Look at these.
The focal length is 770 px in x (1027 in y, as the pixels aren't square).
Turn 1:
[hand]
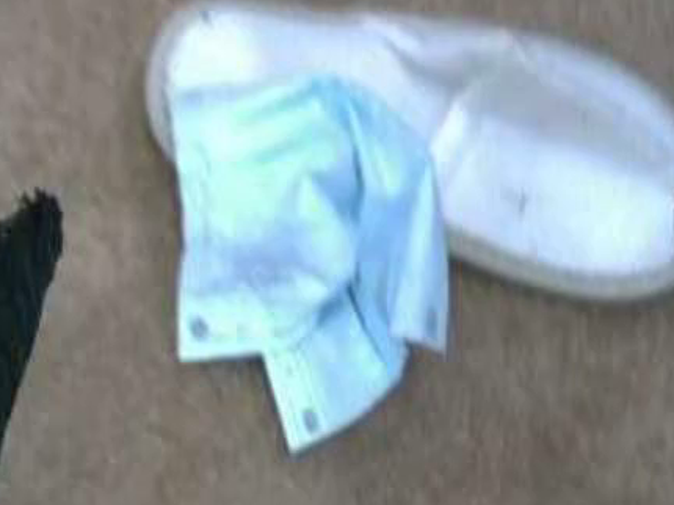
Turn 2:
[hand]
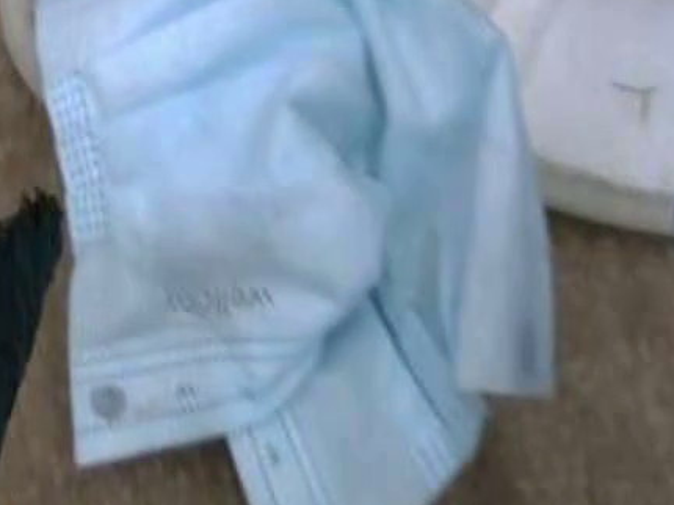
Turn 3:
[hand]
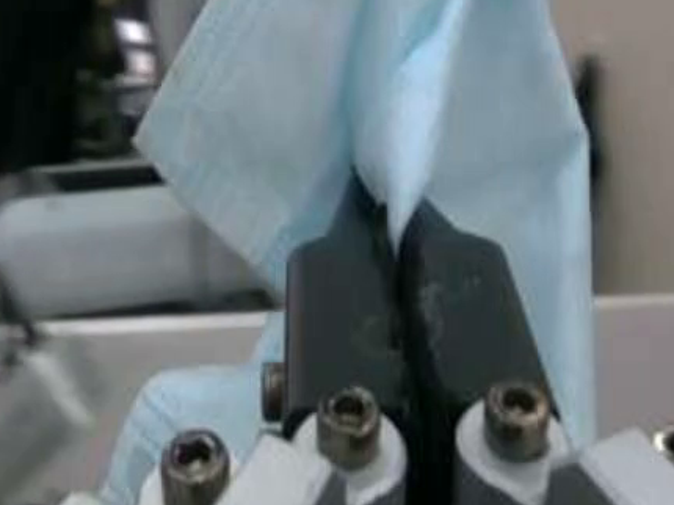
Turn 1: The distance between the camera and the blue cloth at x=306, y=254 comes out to 30.2 cm.
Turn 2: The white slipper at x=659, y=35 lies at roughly 21.4 cm from the camera.
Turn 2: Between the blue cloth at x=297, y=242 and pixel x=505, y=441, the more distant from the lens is pixel x=505, y=441.
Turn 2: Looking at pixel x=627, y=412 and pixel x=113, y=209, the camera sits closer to pixel x=113, y=209.
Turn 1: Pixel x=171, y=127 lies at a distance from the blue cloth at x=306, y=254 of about 7.2 cm.
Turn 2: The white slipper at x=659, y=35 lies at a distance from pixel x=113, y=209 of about 15.1 cm.
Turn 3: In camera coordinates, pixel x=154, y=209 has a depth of 116.1 cm.
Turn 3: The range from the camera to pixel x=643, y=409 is 100.3 cm.
